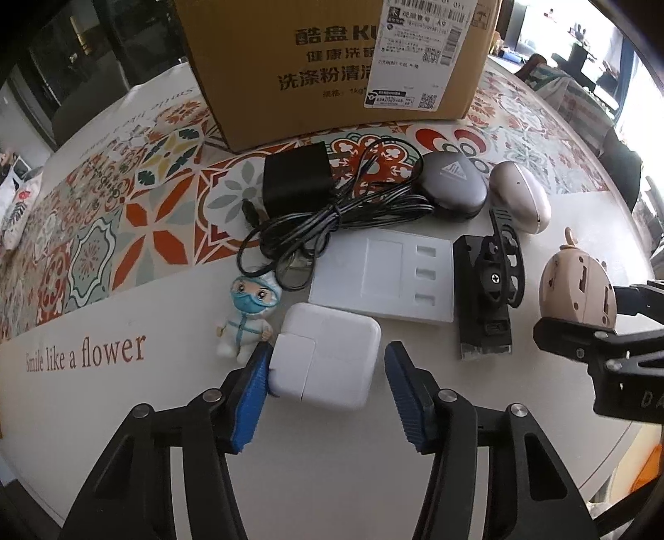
| the flat white plate at (x=385, y=278) z distance from camera | 12.8 centimetres |
| larger camera distance the dark grey case at (x=452, y=187) or the white power adapter at (x=332, y=339) | the dark grey case |
| the pale metallic egg-shaped case at (x=521, y=199) camera range | 13.3 centimetres |
| the black mount at (x=485, y=291) observed depth | 11.1 centimetres |
